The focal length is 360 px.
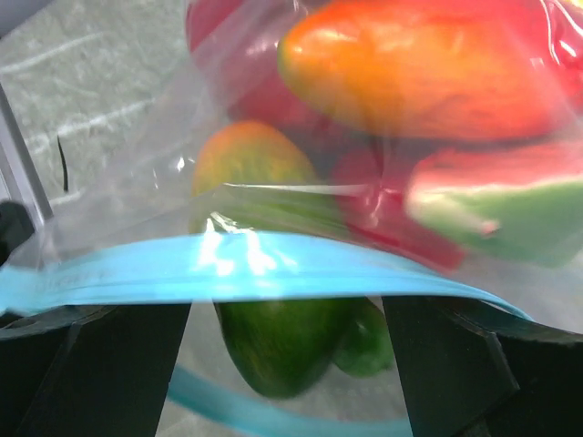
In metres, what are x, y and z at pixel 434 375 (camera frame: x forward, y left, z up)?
(0.088, -0.034, -0.039)

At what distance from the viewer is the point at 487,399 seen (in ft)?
0.208

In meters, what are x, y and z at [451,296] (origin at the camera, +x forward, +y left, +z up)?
(0.095, -0.041, -0.021)

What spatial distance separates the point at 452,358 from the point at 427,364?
0.056 ft

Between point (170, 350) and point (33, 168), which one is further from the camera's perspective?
point (33, 168)

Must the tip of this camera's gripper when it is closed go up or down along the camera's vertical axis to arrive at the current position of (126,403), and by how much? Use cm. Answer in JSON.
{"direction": "down", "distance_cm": 3.0}

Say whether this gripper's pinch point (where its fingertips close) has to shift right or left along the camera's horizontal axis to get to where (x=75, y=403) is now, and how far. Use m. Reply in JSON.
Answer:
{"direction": "left", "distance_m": 0.040}

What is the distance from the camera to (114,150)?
26.9cm

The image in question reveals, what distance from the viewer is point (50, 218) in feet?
0.879

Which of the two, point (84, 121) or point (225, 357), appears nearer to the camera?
point (225, 357)

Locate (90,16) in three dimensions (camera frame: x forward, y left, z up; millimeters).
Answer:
(302, 178, 171)

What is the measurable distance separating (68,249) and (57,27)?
19.9 cm

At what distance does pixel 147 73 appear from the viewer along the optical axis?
27.8 centimetres

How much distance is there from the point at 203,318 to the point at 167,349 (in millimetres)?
114

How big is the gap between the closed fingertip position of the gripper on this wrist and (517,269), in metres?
0.138

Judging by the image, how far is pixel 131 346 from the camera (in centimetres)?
9.5

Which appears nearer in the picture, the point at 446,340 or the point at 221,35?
the point at 446,340

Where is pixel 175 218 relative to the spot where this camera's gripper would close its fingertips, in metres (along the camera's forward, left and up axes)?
(0.096, 0.079, 0.017)

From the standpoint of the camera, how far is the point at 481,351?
0.214ft

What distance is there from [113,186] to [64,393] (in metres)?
0.223

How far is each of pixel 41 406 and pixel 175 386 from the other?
17.7 cm

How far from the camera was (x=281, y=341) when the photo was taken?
120mm

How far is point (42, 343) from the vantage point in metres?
0.062

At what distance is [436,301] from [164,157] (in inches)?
8.81

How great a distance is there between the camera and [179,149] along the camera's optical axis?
0.847ft

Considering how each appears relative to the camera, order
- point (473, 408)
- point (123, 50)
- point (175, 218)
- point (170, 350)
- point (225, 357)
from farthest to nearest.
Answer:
point (123, 50), point (175, 218), point (225, 357), point (170, 350), point (473, 408)

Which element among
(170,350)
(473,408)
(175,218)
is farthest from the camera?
(175,218)
